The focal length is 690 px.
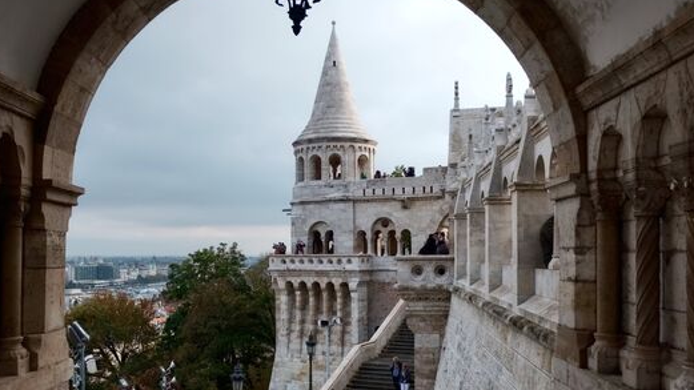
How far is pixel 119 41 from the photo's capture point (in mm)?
5273

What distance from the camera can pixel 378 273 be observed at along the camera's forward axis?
32.5 meters

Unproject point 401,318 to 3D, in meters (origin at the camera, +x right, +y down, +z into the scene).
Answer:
(2.13, 4.83, 26.69)

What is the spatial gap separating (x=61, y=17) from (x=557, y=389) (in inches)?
179

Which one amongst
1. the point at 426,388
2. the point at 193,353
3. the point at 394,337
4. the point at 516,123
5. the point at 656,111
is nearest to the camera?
the point at 656,111

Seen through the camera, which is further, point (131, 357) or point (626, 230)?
point (131, 357)

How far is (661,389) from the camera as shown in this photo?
391cm

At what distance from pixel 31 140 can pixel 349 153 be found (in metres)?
31.0

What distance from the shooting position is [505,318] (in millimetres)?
9233

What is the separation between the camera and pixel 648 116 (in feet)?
13.2

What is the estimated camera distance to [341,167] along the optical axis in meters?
36.1

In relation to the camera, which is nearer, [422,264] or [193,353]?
[422,264]

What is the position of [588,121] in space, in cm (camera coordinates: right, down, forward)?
(170, -52, 489)

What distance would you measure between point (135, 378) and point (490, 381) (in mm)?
25909

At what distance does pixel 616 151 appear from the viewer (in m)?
4.57

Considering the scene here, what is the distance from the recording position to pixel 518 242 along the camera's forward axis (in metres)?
9.26

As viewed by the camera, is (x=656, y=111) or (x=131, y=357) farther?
(x=131, y=357)

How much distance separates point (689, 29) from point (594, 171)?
4.52 ft

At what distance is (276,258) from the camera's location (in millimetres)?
32260

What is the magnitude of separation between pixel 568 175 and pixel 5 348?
406 centimetres

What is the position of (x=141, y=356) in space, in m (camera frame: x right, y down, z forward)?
(-10.45, 8.22, 34.60)

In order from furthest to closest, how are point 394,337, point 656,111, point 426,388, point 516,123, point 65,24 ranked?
1. point 394,337
2. point 426,388
3. point 516,123
4. point 65,24
5. point 656,111

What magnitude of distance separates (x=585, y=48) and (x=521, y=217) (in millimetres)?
4694
